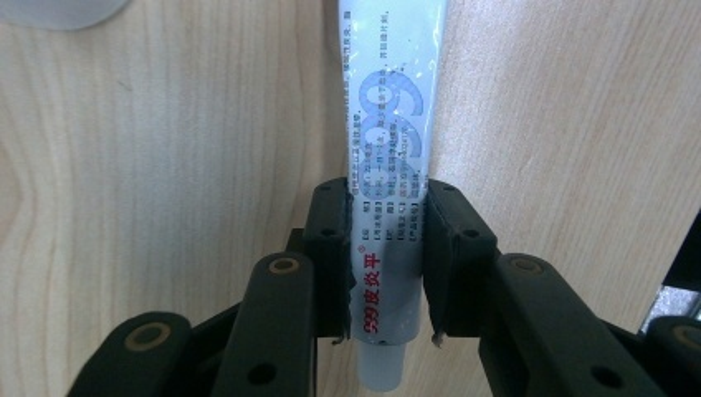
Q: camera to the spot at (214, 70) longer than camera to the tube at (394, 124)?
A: Yes
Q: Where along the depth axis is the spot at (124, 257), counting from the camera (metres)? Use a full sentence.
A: Relative to the camera, the spot at (124, 257) sits at a depth of 0.121 m.
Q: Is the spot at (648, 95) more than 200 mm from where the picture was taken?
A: No
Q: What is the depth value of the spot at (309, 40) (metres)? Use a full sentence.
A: The distance between the lens and the spot at (309, 40) is 0.102 m.
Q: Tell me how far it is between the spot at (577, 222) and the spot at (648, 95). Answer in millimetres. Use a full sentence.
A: The distance separating the spot at (577, 222) and the spot at (648, 95) is roughly 44 mm.
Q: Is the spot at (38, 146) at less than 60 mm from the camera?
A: No
